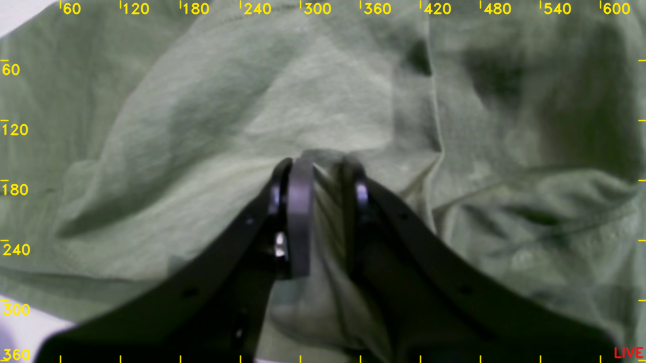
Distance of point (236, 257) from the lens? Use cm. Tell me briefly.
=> I'd say 6.6 cm.
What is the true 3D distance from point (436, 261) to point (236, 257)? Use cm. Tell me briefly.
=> My estimate is 4.6 cm.
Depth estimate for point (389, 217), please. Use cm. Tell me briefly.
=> 7.8 cm or so.
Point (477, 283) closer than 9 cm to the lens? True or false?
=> True
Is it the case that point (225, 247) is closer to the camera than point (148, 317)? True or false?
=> False
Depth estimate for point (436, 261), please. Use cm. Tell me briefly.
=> I'd estimate 6.3 cm.
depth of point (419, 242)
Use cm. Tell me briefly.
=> The camera is 6.9 cm from point (419, 242).
